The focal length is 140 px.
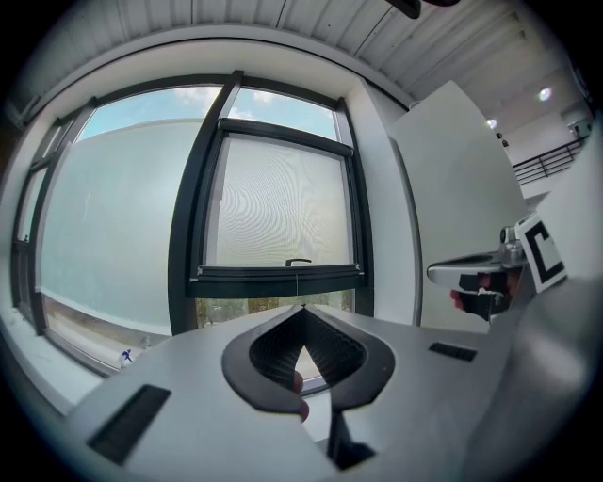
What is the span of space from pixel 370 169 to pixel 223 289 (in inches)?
39.24

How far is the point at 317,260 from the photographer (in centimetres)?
75.2

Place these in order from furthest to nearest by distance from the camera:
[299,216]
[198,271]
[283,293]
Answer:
[299,216]
[283,293]
[198,271]

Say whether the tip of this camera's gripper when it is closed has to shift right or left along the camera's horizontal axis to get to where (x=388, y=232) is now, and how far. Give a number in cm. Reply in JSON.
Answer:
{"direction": "right", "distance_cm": 43.2}

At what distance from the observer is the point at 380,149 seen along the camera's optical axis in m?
0.678

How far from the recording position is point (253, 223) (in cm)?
66.2

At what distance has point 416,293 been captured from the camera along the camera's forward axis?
489 mm

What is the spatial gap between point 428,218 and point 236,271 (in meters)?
0.810

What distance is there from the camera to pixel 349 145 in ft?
2.899

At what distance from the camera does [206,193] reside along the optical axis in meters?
0.538

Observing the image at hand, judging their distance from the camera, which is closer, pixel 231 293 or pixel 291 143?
pixel 231 293

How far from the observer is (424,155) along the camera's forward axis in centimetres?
43.9

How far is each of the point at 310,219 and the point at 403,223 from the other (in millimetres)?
466

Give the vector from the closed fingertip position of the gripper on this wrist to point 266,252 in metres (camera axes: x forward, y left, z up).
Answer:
(0.555, 0.175, -0.013)

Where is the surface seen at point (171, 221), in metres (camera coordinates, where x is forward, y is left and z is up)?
(0.442, 0.505, 0.068)

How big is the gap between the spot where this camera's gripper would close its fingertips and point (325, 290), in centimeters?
61.7

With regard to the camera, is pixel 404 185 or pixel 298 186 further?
pixel 298 186

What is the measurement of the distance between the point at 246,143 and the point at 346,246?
839 millimetres

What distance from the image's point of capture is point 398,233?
0.599 metres

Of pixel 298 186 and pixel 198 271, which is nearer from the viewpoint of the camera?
pixel 198 271

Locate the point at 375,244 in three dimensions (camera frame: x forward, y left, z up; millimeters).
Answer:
(728, -407, -29)

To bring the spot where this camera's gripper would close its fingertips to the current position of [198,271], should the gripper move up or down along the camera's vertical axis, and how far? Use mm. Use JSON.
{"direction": "down", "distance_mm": 77}

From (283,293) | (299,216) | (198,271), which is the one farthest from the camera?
(299,216)

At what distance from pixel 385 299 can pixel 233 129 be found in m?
1.188

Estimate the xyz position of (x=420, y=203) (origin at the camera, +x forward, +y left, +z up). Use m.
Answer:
(0.485, -0.501, 0.148)

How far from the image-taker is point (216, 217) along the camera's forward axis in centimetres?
60.2

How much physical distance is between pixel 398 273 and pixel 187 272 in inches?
35.67
